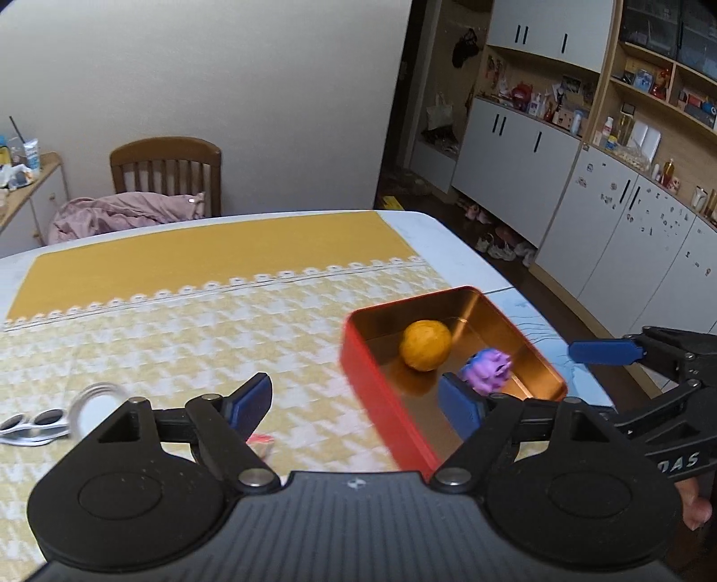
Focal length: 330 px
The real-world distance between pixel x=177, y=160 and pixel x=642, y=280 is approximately 223.2 centimeters.
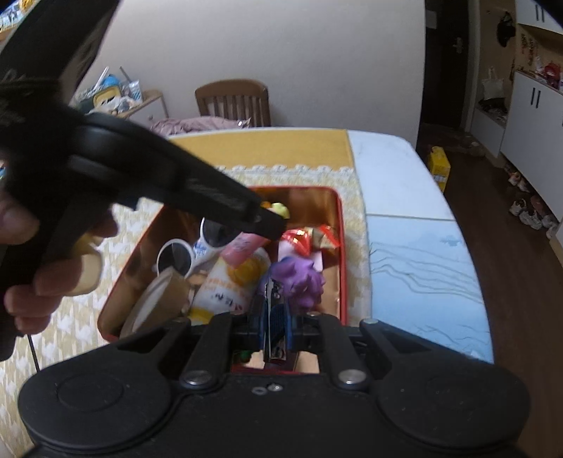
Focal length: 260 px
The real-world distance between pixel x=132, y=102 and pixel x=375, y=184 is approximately 116.7 centimeters.
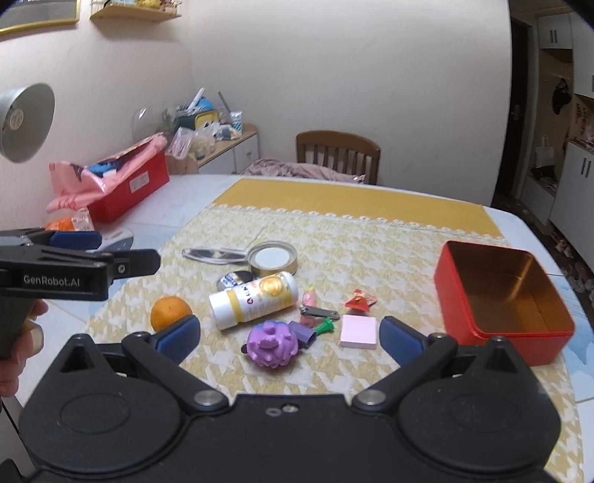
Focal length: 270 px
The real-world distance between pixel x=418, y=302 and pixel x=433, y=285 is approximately 5.2 centimeters.
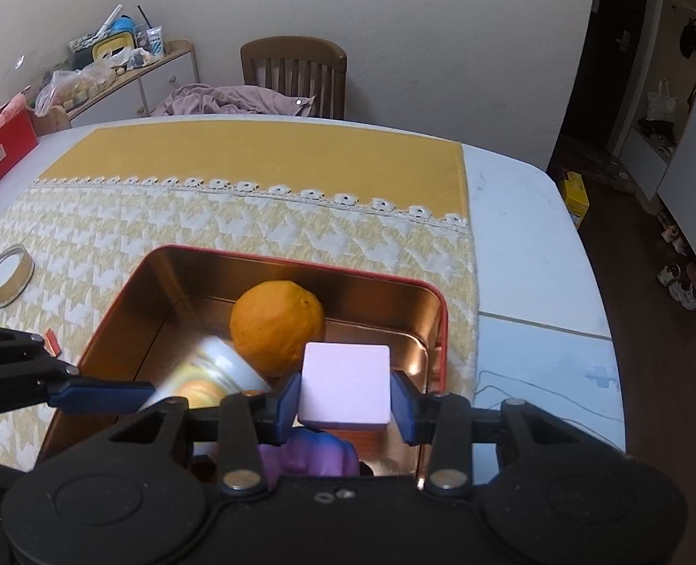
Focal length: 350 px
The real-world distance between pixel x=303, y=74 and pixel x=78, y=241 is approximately 92.1 centimeters.
